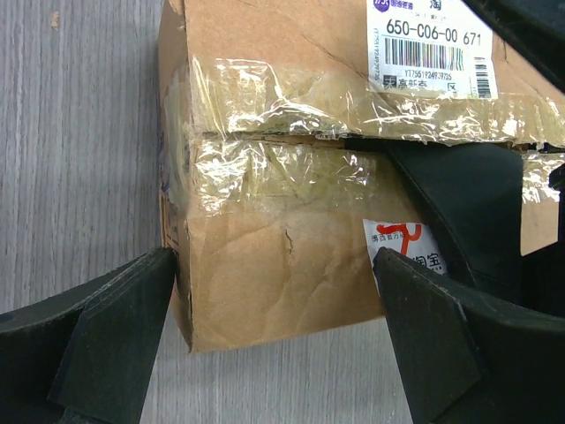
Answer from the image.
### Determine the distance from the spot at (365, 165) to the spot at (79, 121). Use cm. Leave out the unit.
14.7

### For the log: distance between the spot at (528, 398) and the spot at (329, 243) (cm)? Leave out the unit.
8.6

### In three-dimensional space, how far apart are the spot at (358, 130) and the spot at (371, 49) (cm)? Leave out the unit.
3.3

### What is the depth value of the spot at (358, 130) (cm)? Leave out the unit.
13.9

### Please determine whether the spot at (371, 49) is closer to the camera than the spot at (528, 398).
No.

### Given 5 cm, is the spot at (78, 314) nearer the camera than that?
No.

